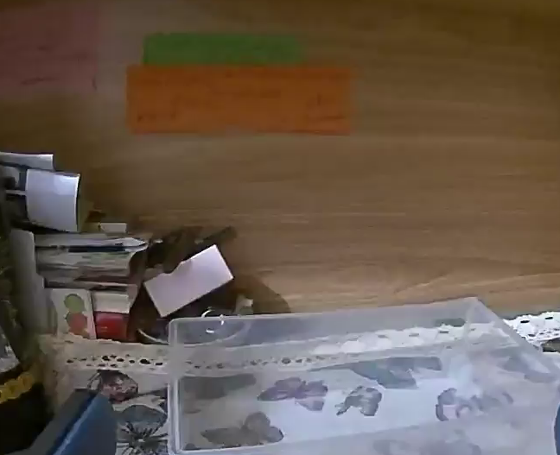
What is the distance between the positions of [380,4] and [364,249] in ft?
0.82

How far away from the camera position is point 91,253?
1.276 ft

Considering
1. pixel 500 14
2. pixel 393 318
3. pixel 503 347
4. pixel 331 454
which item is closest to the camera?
pixel 331 454

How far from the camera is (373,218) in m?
0.54

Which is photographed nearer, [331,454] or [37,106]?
[331,454]

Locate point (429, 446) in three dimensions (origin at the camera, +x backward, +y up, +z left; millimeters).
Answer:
(-274, -125, -83)

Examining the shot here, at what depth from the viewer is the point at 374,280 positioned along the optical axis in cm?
55.5

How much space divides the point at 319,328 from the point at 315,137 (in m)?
0.19

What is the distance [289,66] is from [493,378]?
0.33 m

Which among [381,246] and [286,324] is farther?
[381,246]

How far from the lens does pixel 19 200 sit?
1.177 ft

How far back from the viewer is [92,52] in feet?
1.47

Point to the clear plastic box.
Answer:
[336, 394]

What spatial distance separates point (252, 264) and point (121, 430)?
0.734ft

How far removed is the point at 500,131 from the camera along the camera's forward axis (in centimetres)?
52.7

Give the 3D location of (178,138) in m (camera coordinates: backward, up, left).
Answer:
(-0.485, 0.083, 0.095)

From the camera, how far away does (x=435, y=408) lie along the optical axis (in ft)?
1.31

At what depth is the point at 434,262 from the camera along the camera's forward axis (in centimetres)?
55.9
